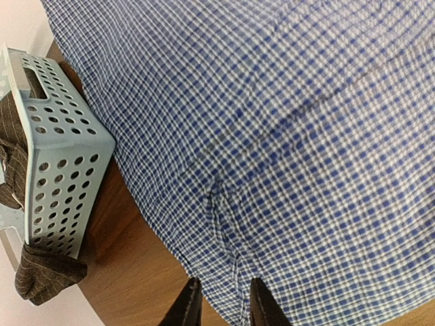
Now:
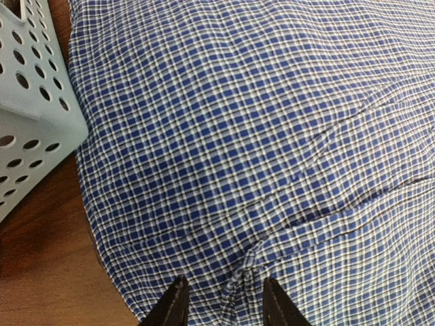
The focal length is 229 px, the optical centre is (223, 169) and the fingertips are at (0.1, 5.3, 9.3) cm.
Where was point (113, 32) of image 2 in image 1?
[104, 73]
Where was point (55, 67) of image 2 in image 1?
[81, 112]
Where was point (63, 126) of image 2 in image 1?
[94, 143]
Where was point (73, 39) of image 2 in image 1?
[85, 90]
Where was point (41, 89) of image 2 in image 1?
[72, 130]
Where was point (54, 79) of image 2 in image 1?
[81, 120]
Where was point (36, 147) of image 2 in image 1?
[83, 161]
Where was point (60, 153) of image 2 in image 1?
[103, 159]
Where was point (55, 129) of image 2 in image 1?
[89, 147]
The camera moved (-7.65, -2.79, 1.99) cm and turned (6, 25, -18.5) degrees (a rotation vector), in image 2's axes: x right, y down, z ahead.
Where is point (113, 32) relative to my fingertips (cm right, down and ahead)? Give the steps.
In image 1: (104, 73)
Lens distortion: large, but it mostly cancels out here
Without the rotation = (104, 73) rotated by (-6, -25, 18.5) degrees = (-3, 9)
Parallax in x = -3 - 113 = -116 px
Pixels from centre = -3 - 223 = -226 px
Depth = (focal length · move right - pixels from centre · move ahead) / parallax = (229 · (-7.65) - (-226) · 1.99) / (-116) = (-1751.85 - (-449.74)) / (-116) = -1302.11 / (-116) = 11.2 cm
Right of the camera ≈ -6.8 cm
Down from the camera ≈ -8.4 cm
From the fingertips = (right, down, depth) - fingertips = (-6.8, -8.4, 11.2) - (0.1, 5.3, 9.3) = (-6.9, -13.7, 1.9) cm
Would the fingertips close on that exact spot? no
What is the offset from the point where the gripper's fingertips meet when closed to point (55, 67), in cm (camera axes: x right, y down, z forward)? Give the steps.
In image 1: (81, 112)
Lens distortion: large, but it mostly cancels out here
Without the rotation = (81, 112) rotated by (-6, -25, 18.5) degrees = (-70, 35)
Parallax in x = -70 - 55 = -125 px
Pixels from centre = -70 - 223 = -293 px
Depth = (focal length · move right - pixels from centre · move ahead) / parallax = (229 · (-7.65) - (-293) · 1.99) / (-125) = (-1751.85 - (-583.07)) / (-125) = -1168.78 / (-125) = 9.4 cm
Right of the camera ≈ -9.2 cm
Down from the camera ≈ -5.6 cm
From the fingertips = (right, down, depth) - fingertips = (-9.2, -5.6, 9.4) - (0.1, 5.3, 9.3) = (-9.3, -10.9, 0.1) cm
Would the fingertips close on that exact spot? no
